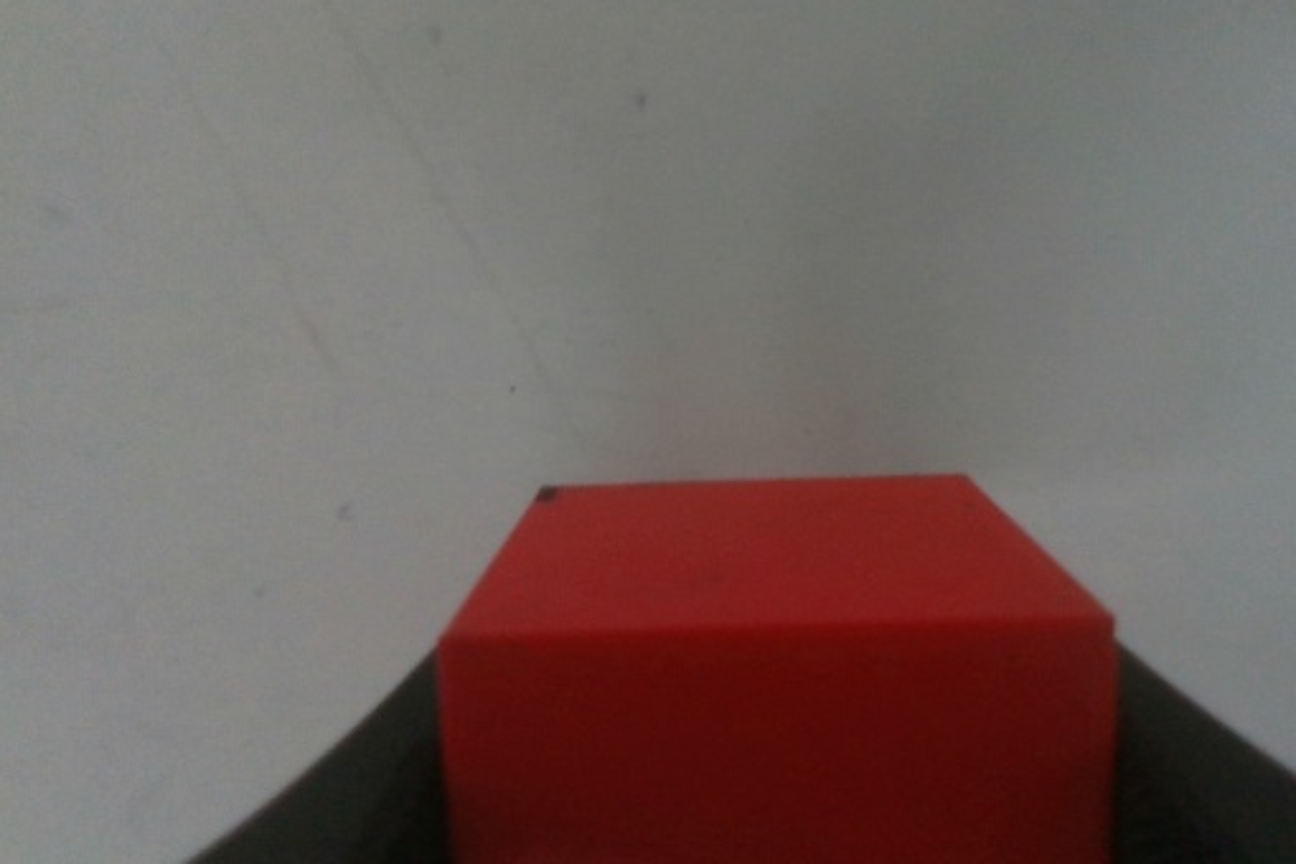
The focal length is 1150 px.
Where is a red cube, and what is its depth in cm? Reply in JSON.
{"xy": [778, 661], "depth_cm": 9.7}
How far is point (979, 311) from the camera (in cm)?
18.0
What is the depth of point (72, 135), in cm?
16.4
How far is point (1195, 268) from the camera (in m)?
0.182
